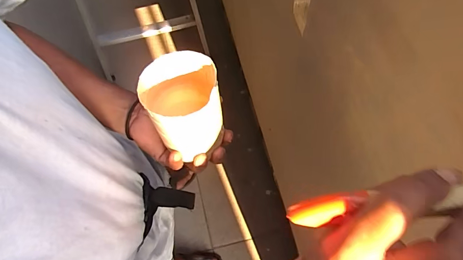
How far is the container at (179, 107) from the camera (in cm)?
40.7
